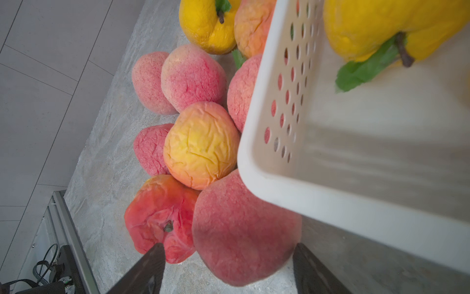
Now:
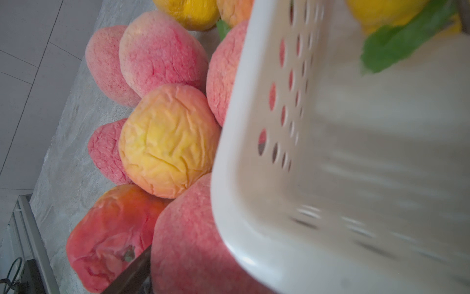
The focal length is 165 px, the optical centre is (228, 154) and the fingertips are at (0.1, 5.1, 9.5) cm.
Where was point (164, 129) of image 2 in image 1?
[200, 133]
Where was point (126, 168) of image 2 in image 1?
[171, 166]
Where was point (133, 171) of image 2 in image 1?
[178, 168]
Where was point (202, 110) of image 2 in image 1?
[225, 118]
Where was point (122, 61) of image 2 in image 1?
[164, 81]
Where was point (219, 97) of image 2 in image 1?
[239, 107]
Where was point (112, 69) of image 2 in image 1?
[152, 85]
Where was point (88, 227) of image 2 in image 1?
[141, 203]
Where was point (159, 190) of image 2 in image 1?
[197, 181]
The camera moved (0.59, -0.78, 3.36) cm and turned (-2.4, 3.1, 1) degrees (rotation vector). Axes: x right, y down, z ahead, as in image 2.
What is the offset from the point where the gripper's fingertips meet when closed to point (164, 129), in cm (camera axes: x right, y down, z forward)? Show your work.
Same point in image 1: (200, 133)
Lens distortion: small
With the camera's turn undone = (200, 133) rotated by (2.4, -3.1, -1) degrees = (190, 126)
Parallax in x = 190 − 164 = 26 px
Pixels from centre = 190 − 228 = -38 px
Depth = (focal length × move right − pixels from centre × move ahead) / parallax = (165 × 0.59 − (-38) × 3.36) / 26 = (97.35 − (-127.68)) / 26 = 225.03 / 26 = 8.7 cm
Right of the camera = (x − centre x) × depth / focal length = (164 − 228) × 8.7 / 165 = -3.4 cm
Down from the camera = (y − centre y) × depth / focal length = (129 − 154) × 8.7 / 165 = -1.3 cm
Offset = (right, down, depth) − fingertips = (-3.4, -1.3, 8.7) − (0.1, 5.1, 9.5) = (-3.5, -6.4, -0.8) cm
Between the fingers? no
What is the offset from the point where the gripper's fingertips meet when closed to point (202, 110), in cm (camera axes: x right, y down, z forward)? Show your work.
Same point in image 1: (225, 118)
Lens distortion: small
With the camera's turn undone = (225, 118) rotated by (2.4, -3.1, -1) degrees = (215, 111)
Parallax in x = 215 − 202 = 13 px
Pixels from centre = 215 − 228 = -13 px
Depth = (focal length × move right − pixels from centre × move ahead) / parallax = (165 × 0.59 − (-13) × 3.36) / 13 = (97.35 − (-43.68)) / 13 = 141.03 / 13 = 10.8 cm
Right of the camera ≈ -1.7 cm
Down from the camera ≈ -2.7 cm
Offset = (right, down, depth) − fingertips = (-1.7, -2.7, 10.8) − (0.1, 5.1, 9.5) = (-1.8, -7.8, 1.3) cm
Between the fingers? no
